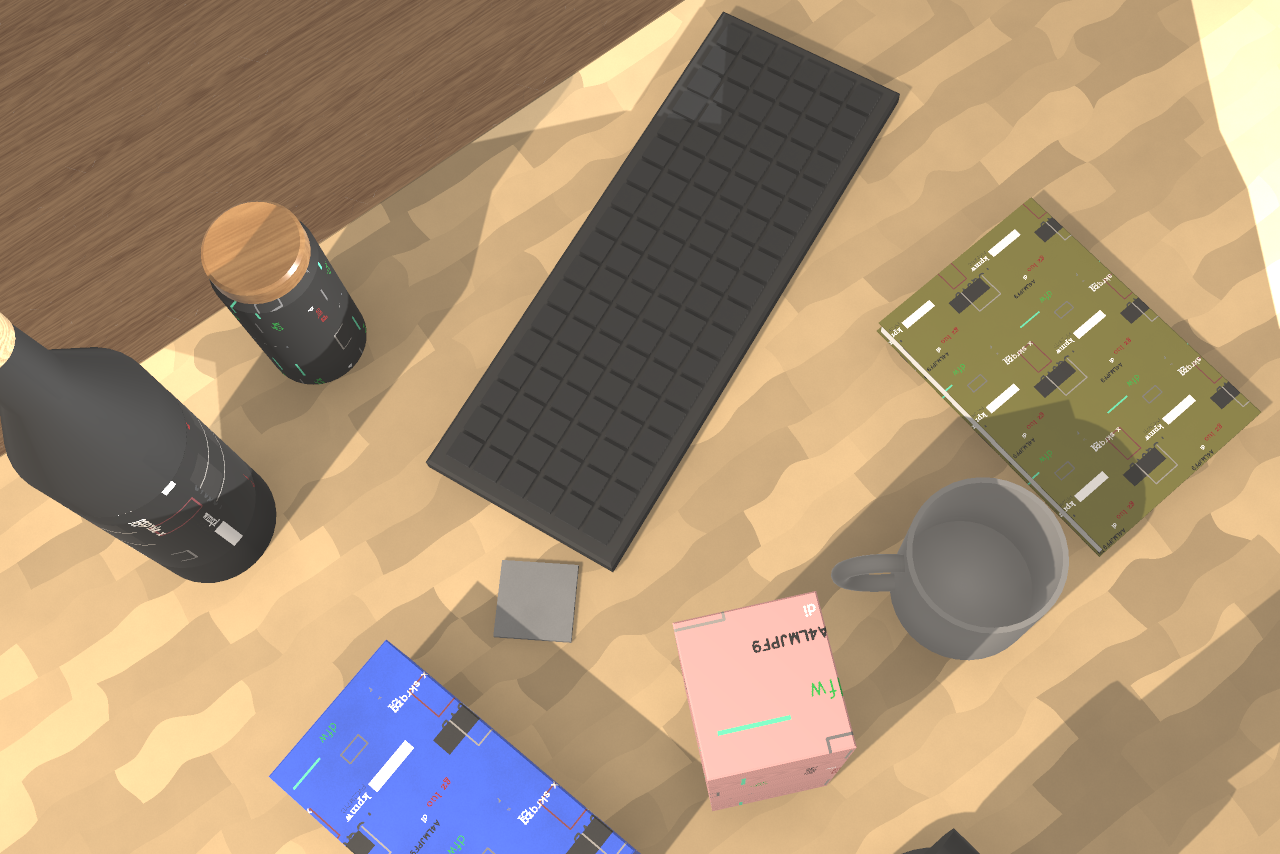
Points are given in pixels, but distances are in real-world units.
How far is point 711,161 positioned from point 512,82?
91.6cm

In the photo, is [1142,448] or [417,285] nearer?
[1142,448]

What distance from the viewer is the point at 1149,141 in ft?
2.96

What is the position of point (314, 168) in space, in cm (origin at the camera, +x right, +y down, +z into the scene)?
(-39.7, -31.5, 173.2)

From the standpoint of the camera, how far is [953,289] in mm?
862

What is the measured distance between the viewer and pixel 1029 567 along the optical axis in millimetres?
811

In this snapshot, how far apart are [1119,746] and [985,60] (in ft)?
1.45

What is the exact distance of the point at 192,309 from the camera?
168.0 centimetres

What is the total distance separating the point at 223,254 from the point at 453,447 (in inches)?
6.87

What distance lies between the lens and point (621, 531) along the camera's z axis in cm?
82.5

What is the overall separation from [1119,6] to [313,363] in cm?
56.9

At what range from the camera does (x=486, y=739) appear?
743 millimetres

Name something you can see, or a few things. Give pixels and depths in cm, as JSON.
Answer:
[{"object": "mug", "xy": [970, 568], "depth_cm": 81.6}, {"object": "box", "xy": [764, 700], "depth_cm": 60.8}]

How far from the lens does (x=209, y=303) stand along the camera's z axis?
1681 mm

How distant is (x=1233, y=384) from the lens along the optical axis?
0.85 m

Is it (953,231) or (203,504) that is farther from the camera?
(953,231)

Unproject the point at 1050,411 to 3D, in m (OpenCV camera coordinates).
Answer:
(0.241, -0.009, 0.833)

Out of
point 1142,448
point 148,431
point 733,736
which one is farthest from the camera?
point 1142,448
